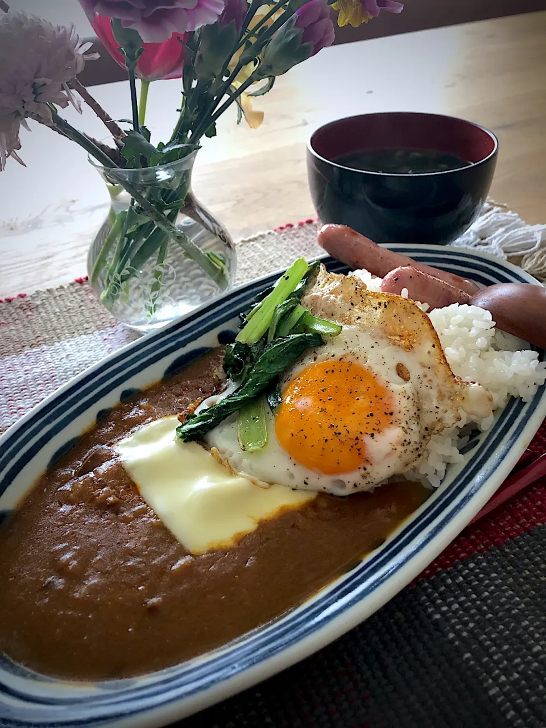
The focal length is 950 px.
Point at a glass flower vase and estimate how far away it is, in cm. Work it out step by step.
Pixel: (156, 254)
Opposite edges: (156, 166), (160, 325)
Size in pixels = √((160 - 156)² + (325 - 166)²) = 159 px
Physical size ≈ 8.1 cm
Depth = focal length · physical size / size in pixels = 950 · 8.1 / 159 = 48.4 cm
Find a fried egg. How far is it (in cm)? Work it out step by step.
Pixel: (356, 397)
Opposite edges: (257, 478), (434, 332)
Size in pixels = √((434 - 257)² + (478 - 332)²) = 229 px
Physical size ≈ 10.1 cm
Depth = focal length · physical size / size in pixels = 950 · 10.1 / 229 = 41.9 cm
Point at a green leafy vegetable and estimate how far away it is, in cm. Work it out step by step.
Pixel: (252, 383)
Opposite edges: (183, 439), (317, 333)
Size in pixels = √((317 - 183)² + (439 - 333)²) = 171 px
Physical size ≈ 7.9 cm
Depth = focal length · physical size / size in pixels = 950 · 7.9 / 171 = 43.9 cm
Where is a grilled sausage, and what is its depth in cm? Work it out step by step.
Pixel: (379, 256)
Opposite edges: (319, 236), (478, 290)
Size in pixels = √((478 - 319)² + (290 - 236)²) = 168 px
Physical size ≈ 8.8 cm
Depth = focal length · physical size / size in pixels = 950 · 8.8 / 168 = 49.8 cm
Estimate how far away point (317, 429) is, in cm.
41.1
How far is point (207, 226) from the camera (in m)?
0.500
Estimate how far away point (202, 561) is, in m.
0.385
